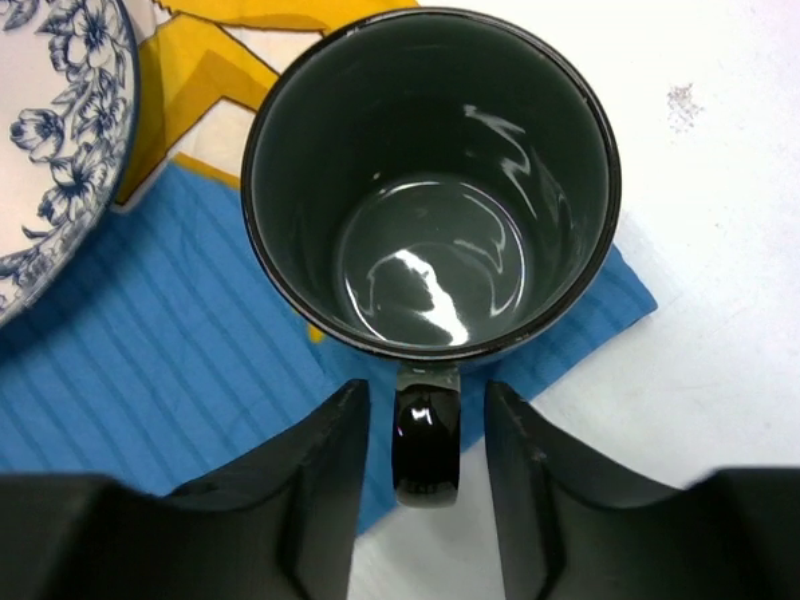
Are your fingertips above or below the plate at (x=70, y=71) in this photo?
In the photo, the fingertips are below the plate at (x=70, y=71).
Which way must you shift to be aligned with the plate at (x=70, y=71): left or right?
With respect to the fingers, the plate at (x=70, y=71) is located on the left.
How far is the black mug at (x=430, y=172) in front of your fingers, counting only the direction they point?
Only counting the approach direction, the black mug at (x=430, y=172) is forward of the fingertip plane by 8.4 centimetres.
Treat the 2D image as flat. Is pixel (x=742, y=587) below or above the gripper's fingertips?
In the 2D image, pixel (x=742, y=587) is below the gripper's fingertips.
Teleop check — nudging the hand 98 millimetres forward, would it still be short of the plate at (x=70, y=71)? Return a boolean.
True
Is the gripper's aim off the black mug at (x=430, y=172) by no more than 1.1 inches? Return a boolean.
True
